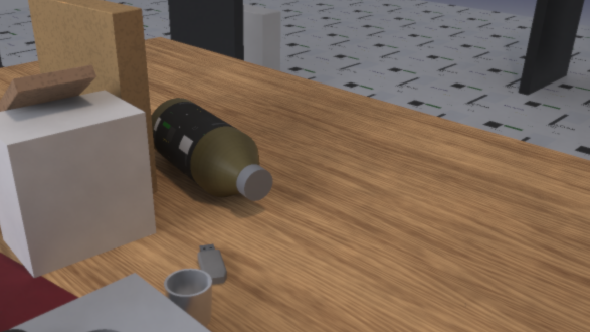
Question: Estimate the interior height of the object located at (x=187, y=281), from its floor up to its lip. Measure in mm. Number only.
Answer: 26

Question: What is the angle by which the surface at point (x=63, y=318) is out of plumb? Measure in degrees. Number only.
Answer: 90

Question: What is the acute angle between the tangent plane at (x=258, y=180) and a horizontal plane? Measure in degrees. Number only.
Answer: 90

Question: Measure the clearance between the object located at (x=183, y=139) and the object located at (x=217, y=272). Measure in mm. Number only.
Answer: 57

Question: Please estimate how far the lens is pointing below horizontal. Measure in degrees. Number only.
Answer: 25

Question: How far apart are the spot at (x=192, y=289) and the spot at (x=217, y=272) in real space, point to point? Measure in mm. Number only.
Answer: 35

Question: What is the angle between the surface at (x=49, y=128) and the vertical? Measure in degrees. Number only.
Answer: 90

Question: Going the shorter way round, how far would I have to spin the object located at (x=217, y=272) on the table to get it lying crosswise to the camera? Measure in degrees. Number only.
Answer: 73

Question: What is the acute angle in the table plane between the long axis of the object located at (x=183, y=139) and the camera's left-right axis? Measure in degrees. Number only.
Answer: 54

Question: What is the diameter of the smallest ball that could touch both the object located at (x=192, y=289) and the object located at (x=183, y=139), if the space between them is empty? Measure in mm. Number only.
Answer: 122

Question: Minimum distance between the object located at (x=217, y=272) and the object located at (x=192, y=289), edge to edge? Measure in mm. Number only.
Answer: 24

